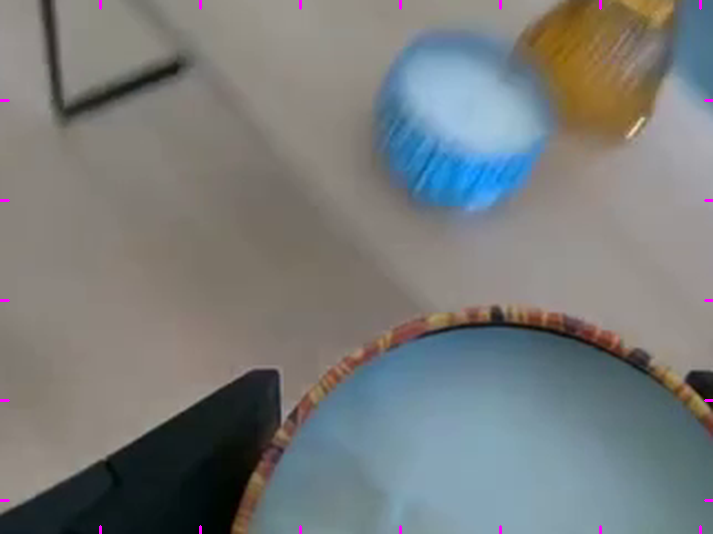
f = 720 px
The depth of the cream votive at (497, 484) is 3.1 inches.
